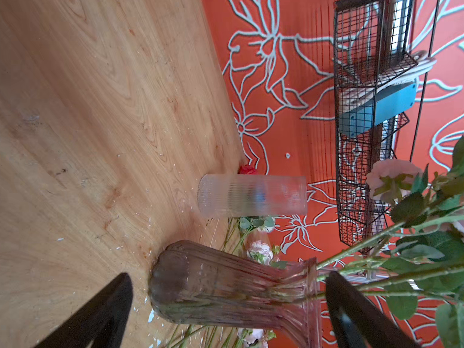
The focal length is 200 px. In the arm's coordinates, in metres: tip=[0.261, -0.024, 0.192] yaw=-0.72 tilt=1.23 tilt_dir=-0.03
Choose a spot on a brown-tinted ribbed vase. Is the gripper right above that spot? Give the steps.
Brown-tinted ribbed vase: at (209, 287)
Going straight down, the gripper lands at: (24, 250)
Gap right in the image ~ 0.149 m
Gap up in the image ~ -0.059 m
Image right, in the arm's axes = (cos(yaw), sin(yaw)) = (cos(-0.72), sin(-0.72)) = (0.752, -0.659)
Image up, in the arm's axes = (-sin(yaw), cos(yaw)) = (0.659, 0.752)
Move = gap right * image right + gap up * image up = 0.149 * (0.752, -0.659) + (-0.059) * (0.659, 0.752) = (0.073, -0.143) m
New position = tip + move = (0.261, -0.024) + (0.073, -0.143) = (0.334, -0.167) m
Length of the move = sqrt(0.073**2 + (-0.143)**2) = 0.161 m
Lined up (within 0.02 m)? 0.161 >= 0.02, so no
